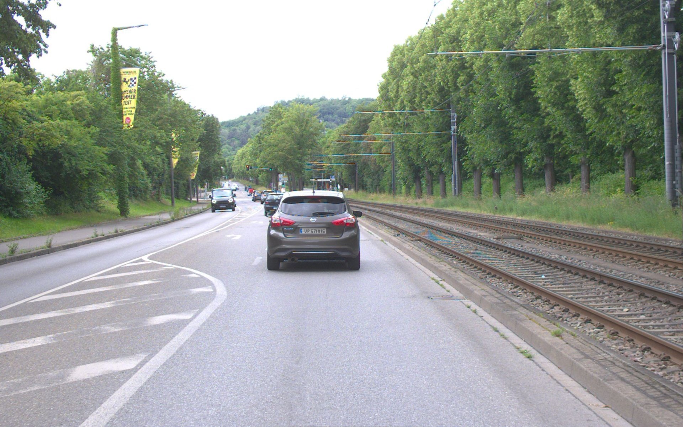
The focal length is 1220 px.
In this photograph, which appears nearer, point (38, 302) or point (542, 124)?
point (38, 302)

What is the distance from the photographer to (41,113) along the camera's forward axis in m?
55.1

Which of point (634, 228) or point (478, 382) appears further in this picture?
point (634, 228)

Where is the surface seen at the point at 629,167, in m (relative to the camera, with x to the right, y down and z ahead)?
(14.46, -2.09, 60.74)

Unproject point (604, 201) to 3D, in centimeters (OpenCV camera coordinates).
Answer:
(1081, -30, 4965)

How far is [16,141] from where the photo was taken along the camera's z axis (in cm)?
4953

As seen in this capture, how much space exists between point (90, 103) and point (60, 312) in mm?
45858

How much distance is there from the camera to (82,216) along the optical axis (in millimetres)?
56862

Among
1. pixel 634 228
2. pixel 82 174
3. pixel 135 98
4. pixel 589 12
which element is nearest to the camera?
pixel 634 228

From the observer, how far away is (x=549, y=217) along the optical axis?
5275cm

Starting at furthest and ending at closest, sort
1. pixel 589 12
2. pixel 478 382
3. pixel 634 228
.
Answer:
pixel 589 12, pixel 634 228, pixel 478 382

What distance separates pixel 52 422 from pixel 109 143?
56121mm

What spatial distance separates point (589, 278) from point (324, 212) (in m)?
4.86

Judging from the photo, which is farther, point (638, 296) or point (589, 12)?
point (589, 12)

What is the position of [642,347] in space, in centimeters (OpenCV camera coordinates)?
(307, 139, 1231)

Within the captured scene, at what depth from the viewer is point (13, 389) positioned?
9436 millimetres

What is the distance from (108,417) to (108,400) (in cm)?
69

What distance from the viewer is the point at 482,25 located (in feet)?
243

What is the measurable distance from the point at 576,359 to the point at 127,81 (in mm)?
62048

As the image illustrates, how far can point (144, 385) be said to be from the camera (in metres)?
9.73

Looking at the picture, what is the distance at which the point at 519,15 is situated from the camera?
215 feet

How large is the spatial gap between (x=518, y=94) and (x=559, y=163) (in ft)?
14.5

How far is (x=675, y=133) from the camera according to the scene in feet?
141
